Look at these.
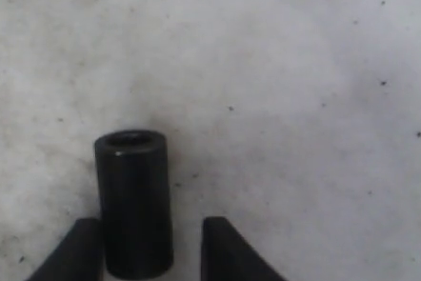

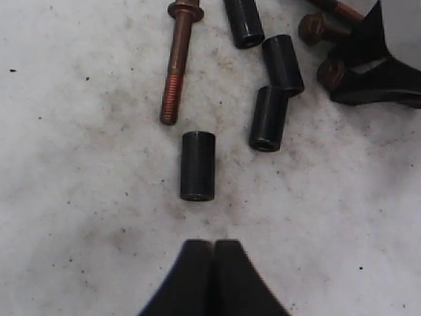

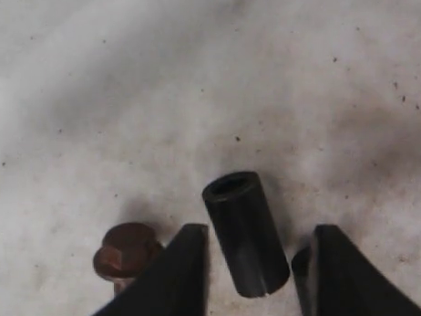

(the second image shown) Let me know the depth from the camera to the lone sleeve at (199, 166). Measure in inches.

Close to 9.3in.

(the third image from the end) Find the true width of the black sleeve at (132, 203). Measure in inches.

Approximately 0.7in.

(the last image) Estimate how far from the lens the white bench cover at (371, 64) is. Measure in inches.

Around 5.3in.

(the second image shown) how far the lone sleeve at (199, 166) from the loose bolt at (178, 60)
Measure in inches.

Straight line: 2.4in.

